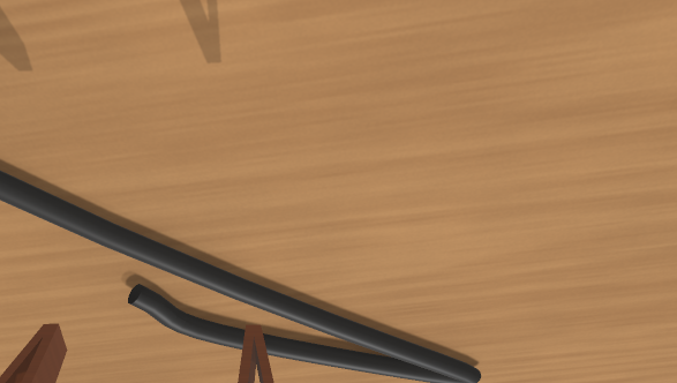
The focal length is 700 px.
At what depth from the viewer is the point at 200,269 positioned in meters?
0.170

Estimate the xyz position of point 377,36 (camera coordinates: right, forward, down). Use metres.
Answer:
(0.007, 0.130, -0.028)

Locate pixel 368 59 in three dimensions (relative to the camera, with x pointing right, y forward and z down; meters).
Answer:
(0.006, 0.134, -0.025)

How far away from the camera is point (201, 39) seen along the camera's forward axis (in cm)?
12.9

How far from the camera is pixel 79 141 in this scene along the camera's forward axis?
0.474ft

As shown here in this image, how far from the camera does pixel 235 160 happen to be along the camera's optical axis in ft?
0.494

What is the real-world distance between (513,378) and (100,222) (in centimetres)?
13.9

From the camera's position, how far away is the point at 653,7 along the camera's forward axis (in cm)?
12.9

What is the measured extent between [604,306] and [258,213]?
102mm

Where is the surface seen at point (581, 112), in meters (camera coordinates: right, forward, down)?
(0.050, 0.146, -0.016)

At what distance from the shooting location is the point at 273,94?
138 millimetres

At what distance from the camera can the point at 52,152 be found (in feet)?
0.480

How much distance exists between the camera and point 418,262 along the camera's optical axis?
0.585ft

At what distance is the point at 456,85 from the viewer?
0.457ft
